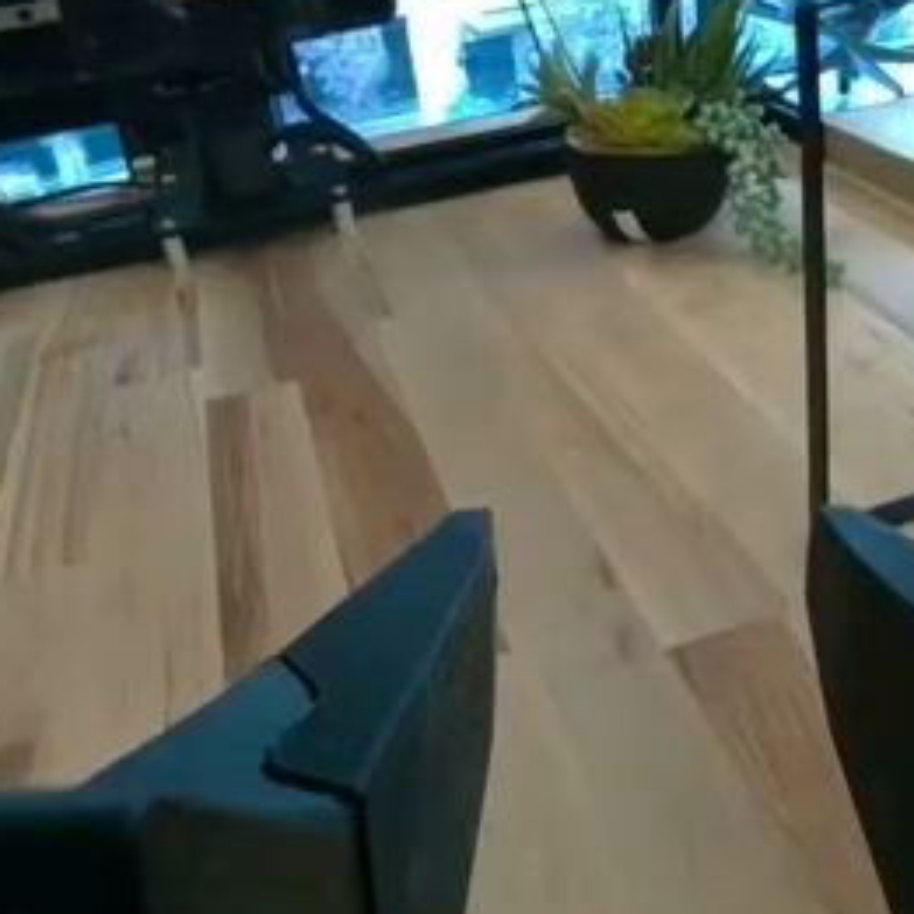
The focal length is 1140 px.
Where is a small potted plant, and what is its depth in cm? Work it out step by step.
Location: (674, 141)
Edge pixels: (571, 177), (771, 126)
Size in pixels = sqrt((771 - 571)**2 + (177 - 126)**2) = 206 px
Real size ~ 11.9 cm
Depth = focal length * real size / size in pixels = 1140 * 11.9 / 206 = 65.9 cm
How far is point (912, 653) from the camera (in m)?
0.082
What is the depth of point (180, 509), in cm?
45.5
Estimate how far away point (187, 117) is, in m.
0.707
